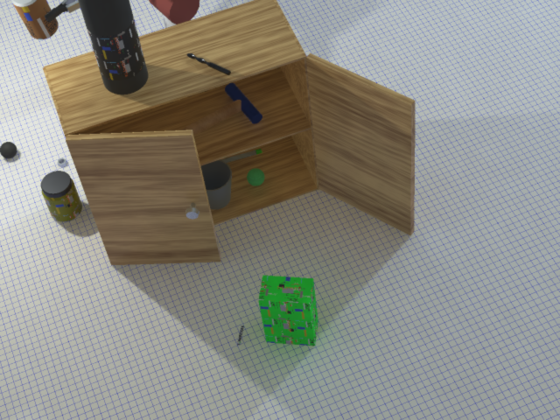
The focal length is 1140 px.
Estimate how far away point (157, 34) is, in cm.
228.0
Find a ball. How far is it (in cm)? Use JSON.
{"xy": [255, 177], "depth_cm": 252.6}
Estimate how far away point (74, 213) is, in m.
2.536
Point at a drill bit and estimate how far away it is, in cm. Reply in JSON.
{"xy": [210, 64], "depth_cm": 220.5}
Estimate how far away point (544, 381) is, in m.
2.210
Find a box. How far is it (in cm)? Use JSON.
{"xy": [289, 310], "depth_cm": 220.4}
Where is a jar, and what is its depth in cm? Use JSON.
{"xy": [61, 196], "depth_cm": 247.8}
